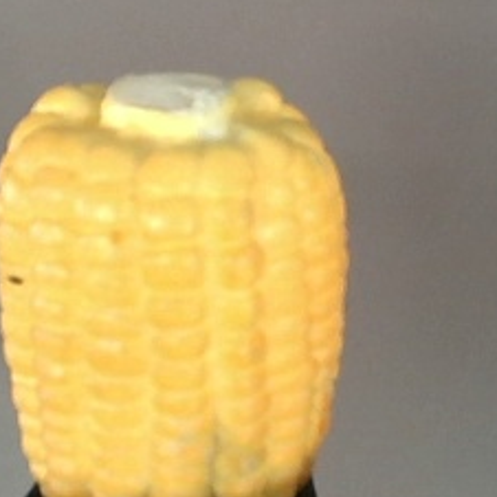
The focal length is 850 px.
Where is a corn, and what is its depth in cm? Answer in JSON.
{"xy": [168, 236], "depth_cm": 10.2}
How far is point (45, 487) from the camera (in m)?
0.12
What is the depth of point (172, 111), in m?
0.11
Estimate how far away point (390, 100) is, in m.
0.38
